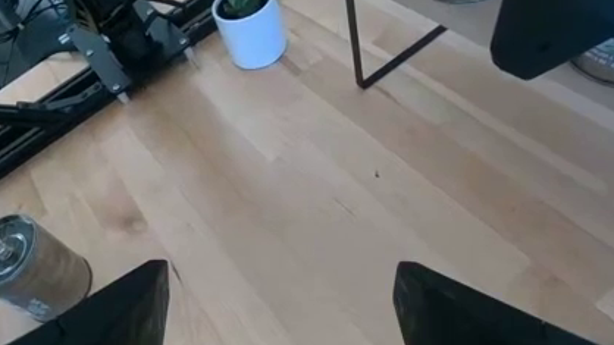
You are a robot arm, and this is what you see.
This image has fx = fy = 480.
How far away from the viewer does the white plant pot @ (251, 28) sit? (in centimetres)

55cm

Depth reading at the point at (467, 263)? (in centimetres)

41cm

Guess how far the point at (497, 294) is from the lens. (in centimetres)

39cm

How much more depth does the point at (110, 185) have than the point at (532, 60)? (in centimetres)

30cm

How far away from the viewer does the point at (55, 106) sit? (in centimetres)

59cm

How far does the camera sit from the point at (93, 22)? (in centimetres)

58cm

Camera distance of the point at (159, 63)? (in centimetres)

62cm

